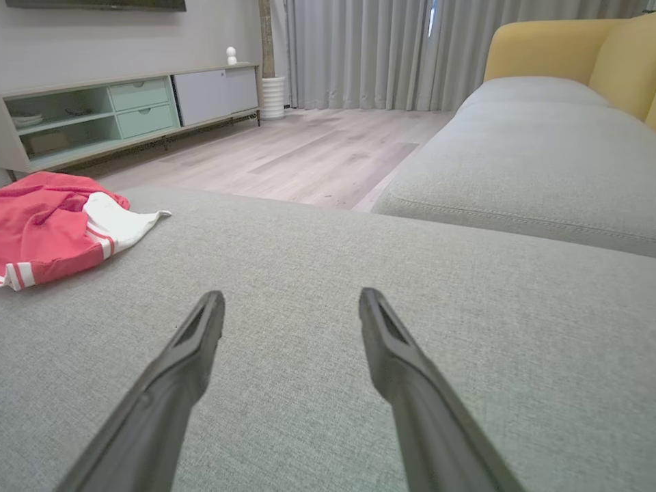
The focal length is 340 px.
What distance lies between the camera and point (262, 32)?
3057 millimetres

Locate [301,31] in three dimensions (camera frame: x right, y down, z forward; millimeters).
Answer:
(-279, -2201, 3598)

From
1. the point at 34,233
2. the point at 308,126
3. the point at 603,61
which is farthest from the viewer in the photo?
the point at 308,126

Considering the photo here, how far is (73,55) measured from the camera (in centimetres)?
186.8

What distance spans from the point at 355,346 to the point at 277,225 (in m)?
0.20

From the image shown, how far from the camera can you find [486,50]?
10.084ft

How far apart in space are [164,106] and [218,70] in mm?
568

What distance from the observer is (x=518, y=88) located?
1.69 meters

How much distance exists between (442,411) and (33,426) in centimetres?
22.7

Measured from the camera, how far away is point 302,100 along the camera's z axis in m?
3.89

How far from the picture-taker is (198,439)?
0.526 feet

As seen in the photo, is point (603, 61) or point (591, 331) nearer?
point (591, 331)

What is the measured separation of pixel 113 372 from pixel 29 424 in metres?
0.05

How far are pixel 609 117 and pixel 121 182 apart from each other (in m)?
2.06

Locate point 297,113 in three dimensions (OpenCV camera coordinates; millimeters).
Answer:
(-326, -1385, 3617)

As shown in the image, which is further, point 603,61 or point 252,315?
point 603,61

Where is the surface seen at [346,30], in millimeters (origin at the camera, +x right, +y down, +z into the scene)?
(165, -2086, 3439)

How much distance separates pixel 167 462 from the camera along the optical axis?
0.06 meters

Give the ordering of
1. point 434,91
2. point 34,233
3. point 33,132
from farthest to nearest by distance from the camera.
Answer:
point 434,91 → point 33,132 → point 34,233

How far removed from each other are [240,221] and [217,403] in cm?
25.1

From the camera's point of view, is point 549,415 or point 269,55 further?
point 269,55

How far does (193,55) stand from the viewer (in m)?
2.65

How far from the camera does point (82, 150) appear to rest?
1739mm
